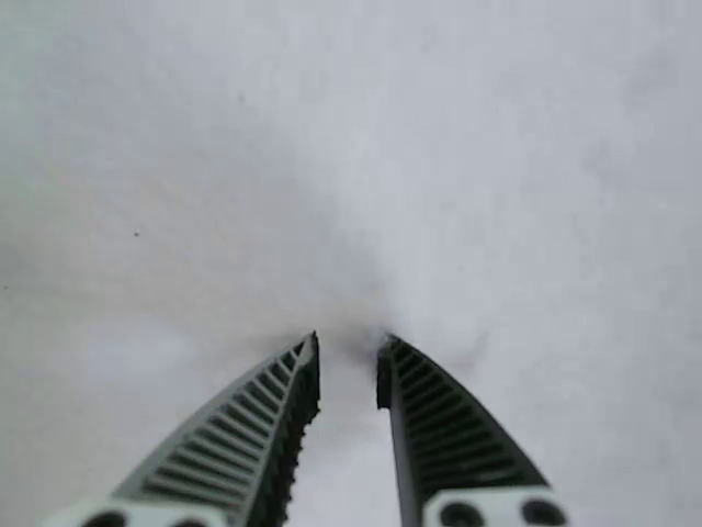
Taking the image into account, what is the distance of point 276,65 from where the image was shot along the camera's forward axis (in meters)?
0.10

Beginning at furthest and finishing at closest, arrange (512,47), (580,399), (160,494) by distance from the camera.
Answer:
(580,399) > (512,47) > (160,494)

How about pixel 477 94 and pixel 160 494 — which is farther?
pixel 477 94

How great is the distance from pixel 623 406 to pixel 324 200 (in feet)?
0.30

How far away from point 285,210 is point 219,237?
17 mm

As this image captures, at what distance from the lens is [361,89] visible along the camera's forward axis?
0.11 meters

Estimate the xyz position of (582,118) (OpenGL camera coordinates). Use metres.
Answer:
(0.050, 0.032, -0.107)

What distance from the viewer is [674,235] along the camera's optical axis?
114 mm

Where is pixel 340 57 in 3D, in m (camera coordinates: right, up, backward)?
(-0.002, 0.044, -0.105)

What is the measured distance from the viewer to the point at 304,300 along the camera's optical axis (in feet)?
0.39

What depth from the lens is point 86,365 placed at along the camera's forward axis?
12.5 cm

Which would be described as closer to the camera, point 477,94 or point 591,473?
point 477,94

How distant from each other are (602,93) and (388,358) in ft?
0.24

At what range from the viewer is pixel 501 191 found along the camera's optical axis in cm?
11.2

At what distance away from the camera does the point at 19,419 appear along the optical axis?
129 millimetres

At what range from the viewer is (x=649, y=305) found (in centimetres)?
11.9

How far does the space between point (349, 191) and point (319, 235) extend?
0.01 metres

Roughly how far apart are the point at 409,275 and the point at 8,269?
9.6 centimetres

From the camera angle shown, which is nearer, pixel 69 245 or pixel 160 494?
pixel 160 494

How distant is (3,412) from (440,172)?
0.414ft

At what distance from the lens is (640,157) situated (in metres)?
0.11

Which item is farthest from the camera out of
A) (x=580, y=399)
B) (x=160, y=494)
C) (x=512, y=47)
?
(x=580, y=399)

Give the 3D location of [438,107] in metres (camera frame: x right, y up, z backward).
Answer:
(0.019, 0.034, -0.107)
